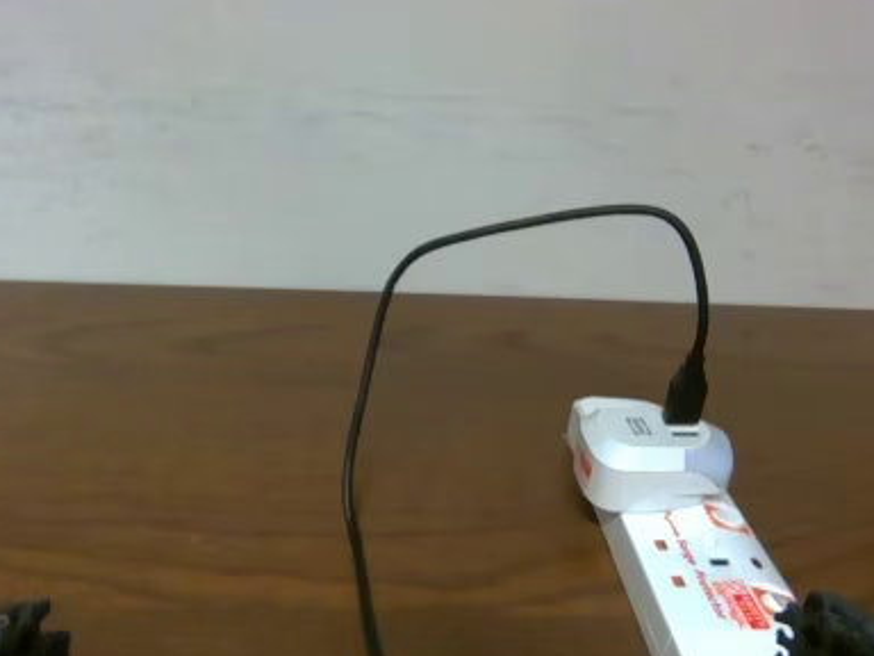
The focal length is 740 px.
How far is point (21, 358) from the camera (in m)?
0.513
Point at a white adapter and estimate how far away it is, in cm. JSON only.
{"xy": [706, 586], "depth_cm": 30.7}
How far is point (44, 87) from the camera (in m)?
0.541
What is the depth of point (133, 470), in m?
0.408
